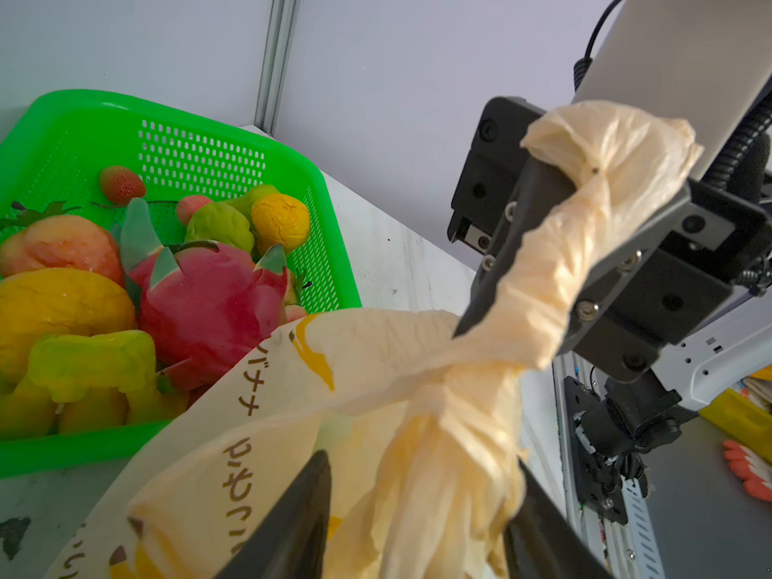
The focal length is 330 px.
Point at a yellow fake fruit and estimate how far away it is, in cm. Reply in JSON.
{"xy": [280, 213], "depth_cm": 36.9}
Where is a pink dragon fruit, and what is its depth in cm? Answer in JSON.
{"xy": [212, 310], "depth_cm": 21.3}
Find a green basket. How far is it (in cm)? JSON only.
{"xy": [80, 131], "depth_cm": 32.9}
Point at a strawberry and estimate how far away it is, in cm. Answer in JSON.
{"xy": [122, 186], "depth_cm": 36.1}
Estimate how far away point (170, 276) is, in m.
0.214
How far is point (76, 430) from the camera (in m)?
0.182
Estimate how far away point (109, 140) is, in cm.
35.7
